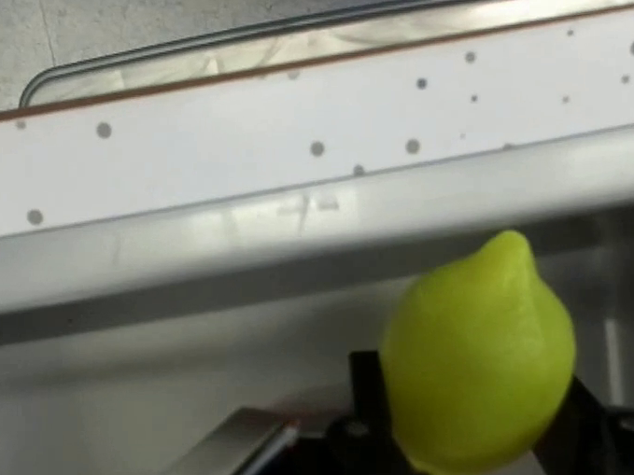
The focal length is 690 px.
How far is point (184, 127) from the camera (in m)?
0.139
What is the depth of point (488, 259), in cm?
13.7
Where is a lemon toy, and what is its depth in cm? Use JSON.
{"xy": [482, 331], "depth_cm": 13.4}
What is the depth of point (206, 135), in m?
0.140
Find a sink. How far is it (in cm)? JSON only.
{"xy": [271, 230], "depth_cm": 14.4}
